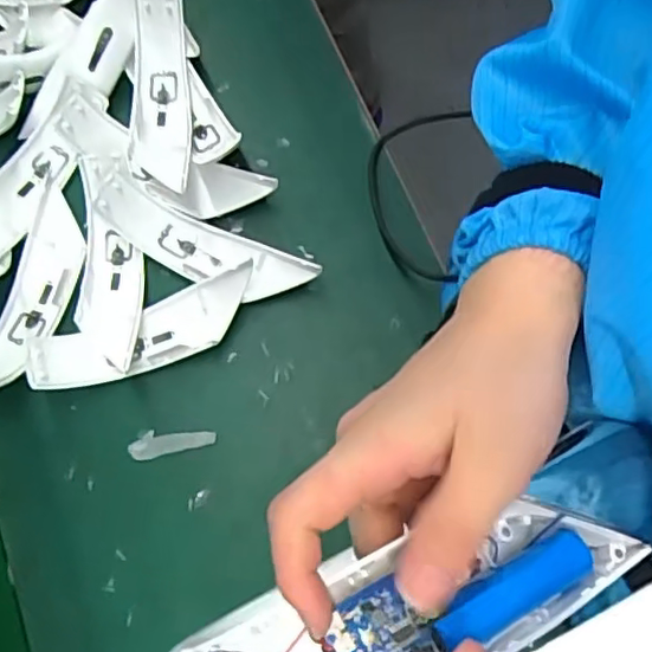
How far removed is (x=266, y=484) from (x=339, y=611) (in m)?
0.30

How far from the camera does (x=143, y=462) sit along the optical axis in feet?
1.76

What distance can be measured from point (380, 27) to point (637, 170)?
1.46 meters

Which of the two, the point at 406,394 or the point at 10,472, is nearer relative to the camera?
the point at 406,394

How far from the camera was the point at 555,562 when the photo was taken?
266 mm

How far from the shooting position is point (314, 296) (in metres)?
0.57

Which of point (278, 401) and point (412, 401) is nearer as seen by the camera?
point (412, 401)

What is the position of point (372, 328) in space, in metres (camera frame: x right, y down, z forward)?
(0.036, 0.002, 0.569)

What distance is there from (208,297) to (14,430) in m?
0.18

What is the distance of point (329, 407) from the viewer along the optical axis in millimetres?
559

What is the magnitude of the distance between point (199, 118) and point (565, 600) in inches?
19.37

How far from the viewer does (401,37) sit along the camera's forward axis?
62.36 inches

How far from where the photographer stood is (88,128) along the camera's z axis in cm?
58.6

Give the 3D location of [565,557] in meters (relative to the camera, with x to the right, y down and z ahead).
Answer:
(0.088, 0.085, 0.267)

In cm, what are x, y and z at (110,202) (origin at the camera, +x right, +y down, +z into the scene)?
(-16.9, -9.7, 56.0)

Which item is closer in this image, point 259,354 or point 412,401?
point 412,401

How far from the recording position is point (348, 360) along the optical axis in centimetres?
56.3

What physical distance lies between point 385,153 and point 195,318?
0.21 m

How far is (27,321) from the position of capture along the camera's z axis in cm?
57.2

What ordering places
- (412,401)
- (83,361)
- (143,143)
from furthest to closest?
(143,143)
(83,361)
(412,401)

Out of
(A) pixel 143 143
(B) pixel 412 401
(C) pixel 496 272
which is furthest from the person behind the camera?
(A) pixel 143 143

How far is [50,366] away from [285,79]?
315 mm

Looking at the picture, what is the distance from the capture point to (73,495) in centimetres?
53.8
